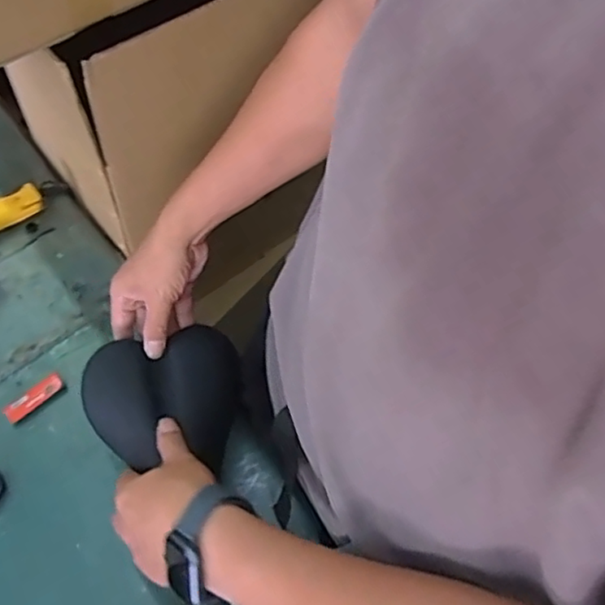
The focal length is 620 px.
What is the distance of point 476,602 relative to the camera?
369 mm

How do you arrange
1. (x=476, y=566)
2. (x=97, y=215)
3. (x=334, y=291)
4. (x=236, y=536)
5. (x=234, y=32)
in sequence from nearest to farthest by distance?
(x=334, y=291)
(x=476, y=566)
(x=236, y=536)
(x=234, y=32)
(x=97, y=215)

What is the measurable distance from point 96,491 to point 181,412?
8.03 inches

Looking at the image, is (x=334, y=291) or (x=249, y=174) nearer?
(x=334, y=291)

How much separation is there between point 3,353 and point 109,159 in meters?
0.296

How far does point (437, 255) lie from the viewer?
0.870 ft

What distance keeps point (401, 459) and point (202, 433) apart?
28.2 cm

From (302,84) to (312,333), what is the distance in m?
0.225

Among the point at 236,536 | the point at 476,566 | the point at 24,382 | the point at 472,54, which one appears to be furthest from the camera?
the point at 24,382

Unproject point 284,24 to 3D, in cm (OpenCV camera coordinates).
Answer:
(-2.0, -31.3, 66.6)

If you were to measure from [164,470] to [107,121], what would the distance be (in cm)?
35.6

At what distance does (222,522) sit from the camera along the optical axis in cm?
44.2

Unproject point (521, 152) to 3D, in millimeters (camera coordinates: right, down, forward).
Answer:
(73, -51, 212)

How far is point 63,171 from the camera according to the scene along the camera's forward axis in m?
0.865

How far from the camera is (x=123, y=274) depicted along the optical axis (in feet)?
1.953

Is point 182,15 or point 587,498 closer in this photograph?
point 587,498

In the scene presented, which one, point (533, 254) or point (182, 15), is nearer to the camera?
point (533, 254)

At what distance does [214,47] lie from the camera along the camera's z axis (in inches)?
24.91

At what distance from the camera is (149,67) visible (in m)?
0.600

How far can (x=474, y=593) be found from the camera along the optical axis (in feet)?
1.228

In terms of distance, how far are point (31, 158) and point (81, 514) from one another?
0.532 meters

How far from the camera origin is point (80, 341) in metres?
0.771

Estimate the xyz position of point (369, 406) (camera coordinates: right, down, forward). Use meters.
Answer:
(0.035, 0.055, 0.347)
